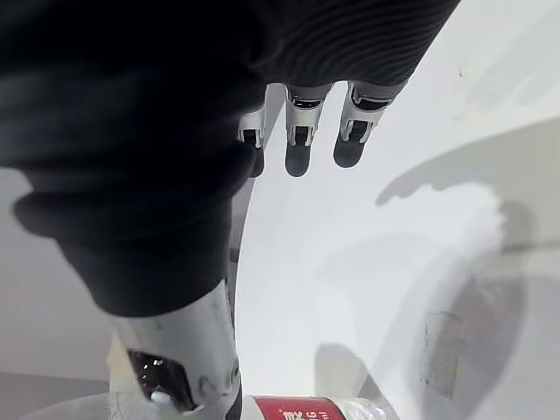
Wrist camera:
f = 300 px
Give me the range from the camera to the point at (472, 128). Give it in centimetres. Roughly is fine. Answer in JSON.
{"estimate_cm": 17}
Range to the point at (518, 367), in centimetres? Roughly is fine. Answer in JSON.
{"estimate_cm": 12}
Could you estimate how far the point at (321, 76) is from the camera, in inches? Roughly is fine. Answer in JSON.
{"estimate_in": 3}
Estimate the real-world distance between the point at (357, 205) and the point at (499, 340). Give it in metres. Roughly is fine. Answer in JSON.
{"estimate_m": 0.14}
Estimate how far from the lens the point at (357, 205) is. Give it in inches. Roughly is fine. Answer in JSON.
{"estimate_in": 10}
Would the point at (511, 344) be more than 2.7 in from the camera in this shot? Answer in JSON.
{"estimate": true}
